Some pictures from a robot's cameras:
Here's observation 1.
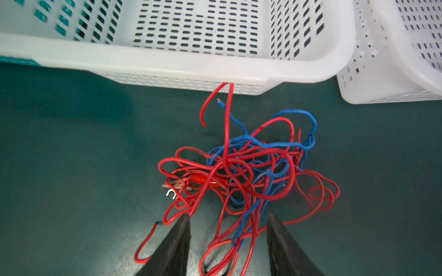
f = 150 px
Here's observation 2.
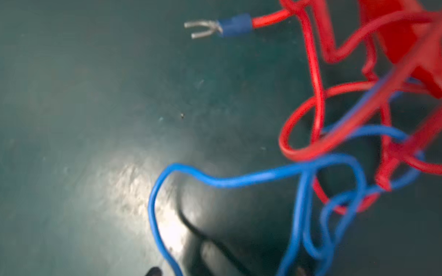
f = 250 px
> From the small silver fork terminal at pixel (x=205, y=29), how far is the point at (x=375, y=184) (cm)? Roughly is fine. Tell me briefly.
Around 10 centimetres.
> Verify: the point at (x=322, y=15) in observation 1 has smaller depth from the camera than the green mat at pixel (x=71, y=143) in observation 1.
yes
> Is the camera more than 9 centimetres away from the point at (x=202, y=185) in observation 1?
yes
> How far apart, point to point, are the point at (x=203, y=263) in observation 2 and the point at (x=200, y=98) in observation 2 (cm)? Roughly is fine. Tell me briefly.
approx 7 centimetres
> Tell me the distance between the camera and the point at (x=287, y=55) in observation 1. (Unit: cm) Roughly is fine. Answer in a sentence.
The camera is 18 centimetres from the point at (x=287, y=55) in observation 1.
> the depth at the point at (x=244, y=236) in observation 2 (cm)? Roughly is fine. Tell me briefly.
Approximately 11 centimetres.
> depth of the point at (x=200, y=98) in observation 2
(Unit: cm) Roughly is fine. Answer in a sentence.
It's 11 centimetres away.
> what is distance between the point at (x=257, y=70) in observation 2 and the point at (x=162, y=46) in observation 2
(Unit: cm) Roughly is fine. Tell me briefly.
Approximately 5 centimetres.
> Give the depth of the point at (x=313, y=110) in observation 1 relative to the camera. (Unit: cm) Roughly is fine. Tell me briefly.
Looks like 21 centimetres.
